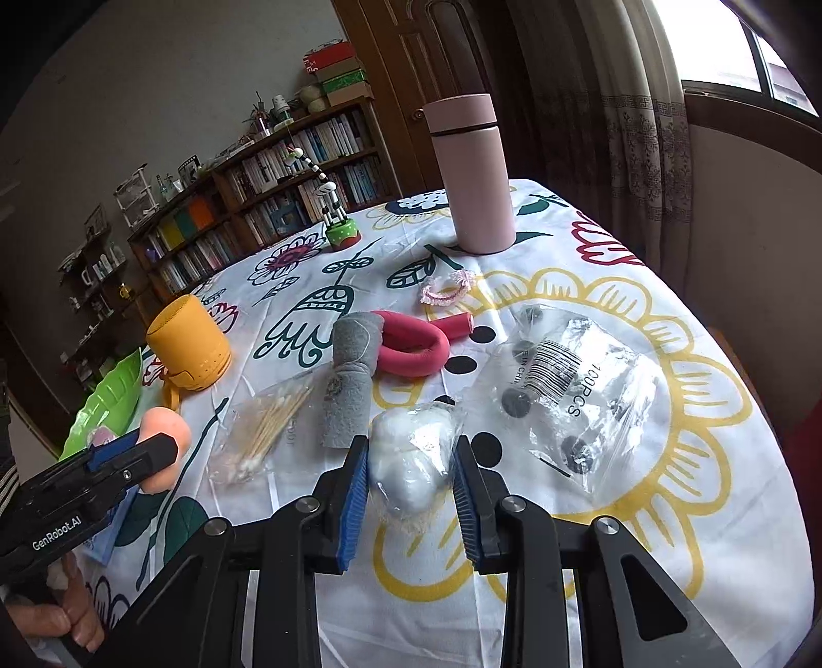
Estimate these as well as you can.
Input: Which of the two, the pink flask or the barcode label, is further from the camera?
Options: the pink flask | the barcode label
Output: the pink flask
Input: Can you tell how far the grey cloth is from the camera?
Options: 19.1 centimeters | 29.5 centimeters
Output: 19.1 centimeters
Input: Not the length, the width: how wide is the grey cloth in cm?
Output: 2.5 centimeters
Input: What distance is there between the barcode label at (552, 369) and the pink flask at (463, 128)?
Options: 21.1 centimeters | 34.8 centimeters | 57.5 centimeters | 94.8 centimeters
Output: 21.1 centimeters
